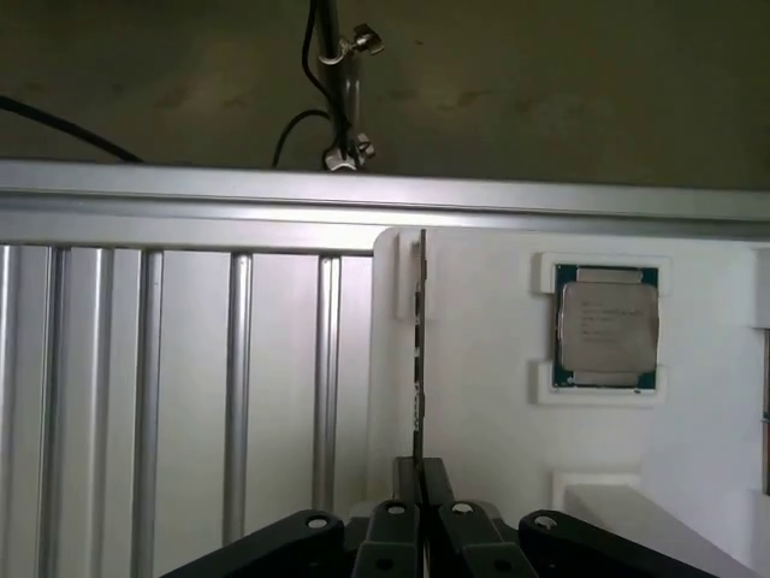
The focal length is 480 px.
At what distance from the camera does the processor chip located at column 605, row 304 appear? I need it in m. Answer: 0.199 meters
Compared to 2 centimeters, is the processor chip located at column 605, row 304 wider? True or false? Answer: True
